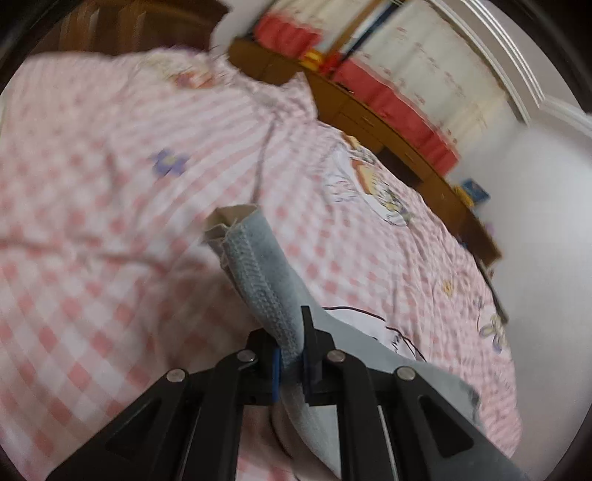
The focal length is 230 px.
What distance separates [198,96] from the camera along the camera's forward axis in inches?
14.58

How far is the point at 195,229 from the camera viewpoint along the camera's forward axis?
0.720 ft

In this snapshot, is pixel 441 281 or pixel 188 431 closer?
pixel 188 431

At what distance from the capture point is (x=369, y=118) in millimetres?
1691

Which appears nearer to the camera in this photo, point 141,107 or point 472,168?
point 141,107

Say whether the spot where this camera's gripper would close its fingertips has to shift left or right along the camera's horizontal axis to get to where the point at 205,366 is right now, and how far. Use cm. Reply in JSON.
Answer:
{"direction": "left", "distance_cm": 6.5}

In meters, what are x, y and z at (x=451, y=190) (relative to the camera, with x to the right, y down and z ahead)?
(1.731, -0.649, 1.846)

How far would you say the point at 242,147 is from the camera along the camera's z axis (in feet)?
1.21

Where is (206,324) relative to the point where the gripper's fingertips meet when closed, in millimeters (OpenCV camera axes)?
(-70, 28, 54)

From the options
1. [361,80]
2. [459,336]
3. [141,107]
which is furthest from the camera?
[361,80]

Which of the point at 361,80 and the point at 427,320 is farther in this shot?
the point at 361,80

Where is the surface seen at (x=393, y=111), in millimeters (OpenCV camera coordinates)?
(1104, -1462, 1825)

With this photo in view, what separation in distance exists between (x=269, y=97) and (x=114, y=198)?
2.263ft

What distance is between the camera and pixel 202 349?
168 mm

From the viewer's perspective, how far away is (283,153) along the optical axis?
45.7cm

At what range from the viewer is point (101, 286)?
0.14 metres

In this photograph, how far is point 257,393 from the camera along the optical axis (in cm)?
6.5

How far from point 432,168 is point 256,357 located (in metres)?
2.51

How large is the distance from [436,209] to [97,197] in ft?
8.43

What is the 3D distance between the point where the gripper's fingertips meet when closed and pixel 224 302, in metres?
0.10

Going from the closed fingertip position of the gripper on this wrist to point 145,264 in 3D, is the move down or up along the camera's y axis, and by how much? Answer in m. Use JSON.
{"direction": "up", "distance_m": 0.024}

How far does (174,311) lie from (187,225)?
0.09 m

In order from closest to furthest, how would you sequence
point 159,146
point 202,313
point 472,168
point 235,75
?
point 202,313 < point 159,146 < point 235,75 < point 472,168

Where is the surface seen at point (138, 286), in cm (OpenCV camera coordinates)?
(-12.9, 3.0, 16.7)

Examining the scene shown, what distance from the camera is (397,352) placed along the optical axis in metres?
0.29

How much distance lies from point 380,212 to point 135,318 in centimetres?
55.9

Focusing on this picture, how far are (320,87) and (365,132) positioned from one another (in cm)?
57.1
